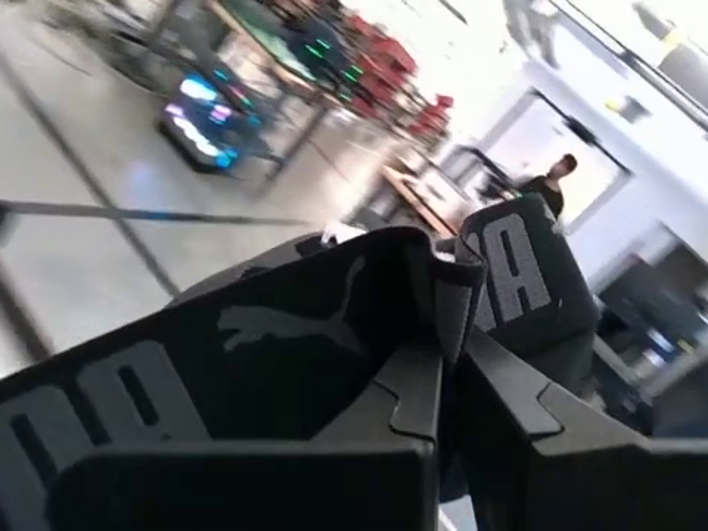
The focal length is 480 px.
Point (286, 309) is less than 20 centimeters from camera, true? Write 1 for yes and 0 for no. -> 1
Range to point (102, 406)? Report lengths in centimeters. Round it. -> 10 centimeters.
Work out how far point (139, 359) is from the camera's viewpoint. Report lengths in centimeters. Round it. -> 10 centimeters.
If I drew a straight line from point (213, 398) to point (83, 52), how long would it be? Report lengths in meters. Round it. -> 3.99 meters.
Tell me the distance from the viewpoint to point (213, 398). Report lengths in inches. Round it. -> 4 inches.
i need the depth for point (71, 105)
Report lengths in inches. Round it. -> 108 inches.
